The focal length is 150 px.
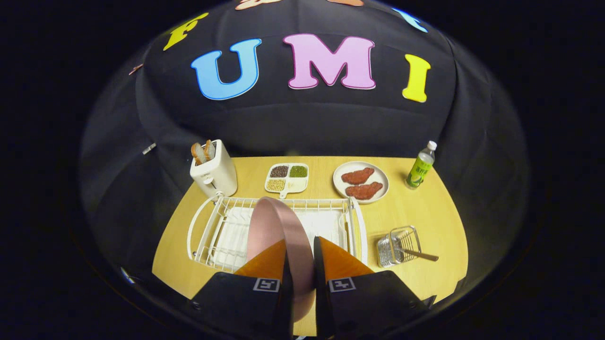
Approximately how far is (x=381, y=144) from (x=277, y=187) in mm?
555

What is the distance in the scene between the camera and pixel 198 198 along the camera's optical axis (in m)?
0.514

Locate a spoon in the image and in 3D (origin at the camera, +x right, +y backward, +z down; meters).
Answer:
(420,255), at (0.246, -0.220, 0.195)

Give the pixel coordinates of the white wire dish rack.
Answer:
[208,226]

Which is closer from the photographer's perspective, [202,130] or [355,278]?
[355,278]

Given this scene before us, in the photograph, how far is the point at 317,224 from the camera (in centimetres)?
40.9

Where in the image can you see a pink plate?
[276,226]

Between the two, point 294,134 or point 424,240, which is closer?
point 424,240

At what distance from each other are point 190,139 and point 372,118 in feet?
3.039

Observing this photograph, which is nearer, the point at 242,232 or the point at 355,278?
the point at 355,278

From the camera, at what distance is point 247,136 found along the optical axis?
0.663 metres

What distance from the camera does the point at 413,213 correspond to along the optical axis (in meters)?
0.404

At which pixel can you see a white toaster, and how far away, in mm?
[215, 172], 428 mm

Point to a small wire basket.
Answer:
(399, 245)

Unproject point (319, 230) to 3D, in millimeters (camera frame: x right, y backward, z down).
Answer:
(35, -394, 167)

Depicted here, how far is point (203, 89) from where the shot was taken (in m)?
0.451

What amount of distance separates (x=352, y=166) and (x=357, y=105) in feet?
0.976

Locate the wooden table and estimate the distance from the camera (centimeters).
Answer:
(425,212), 39.8 centimeters

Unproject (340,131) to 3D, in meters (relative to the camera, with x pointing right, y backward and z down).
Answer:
(0.147, -0.651, -0.230)

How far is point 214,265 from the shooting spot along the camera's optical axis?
298 millimetres

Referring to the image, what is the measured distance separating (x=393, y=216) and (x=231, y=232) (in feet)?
1.613

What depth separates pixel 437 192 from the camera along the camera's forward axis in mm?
447

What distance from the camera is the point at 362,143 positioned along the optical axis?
0.699 meters
